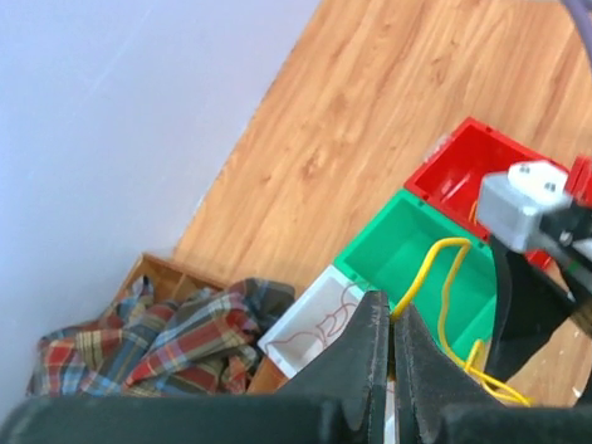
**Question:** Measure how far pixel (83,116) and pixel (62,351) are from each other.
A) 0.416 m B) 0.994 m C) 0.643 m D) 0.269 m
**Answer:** D) 0.269 m

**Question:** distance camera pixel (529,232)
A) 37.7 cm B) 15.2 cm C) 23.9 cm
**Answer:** C) 23.9 cm

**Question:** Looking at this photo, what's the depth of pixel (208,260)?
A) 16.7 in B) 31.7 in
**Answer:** B) 31.7 in

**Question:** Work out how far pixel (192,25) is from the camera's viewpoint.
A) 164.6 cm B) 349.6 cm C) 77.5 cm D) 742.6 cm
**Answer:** C) 77.5 cm

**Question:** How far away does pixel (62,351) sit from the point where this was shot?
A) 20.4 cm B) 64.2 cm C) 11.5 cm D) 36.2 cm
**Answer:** B) 64.2 cm

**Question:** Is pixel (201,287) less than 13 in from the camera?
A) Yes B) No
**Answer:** B) No

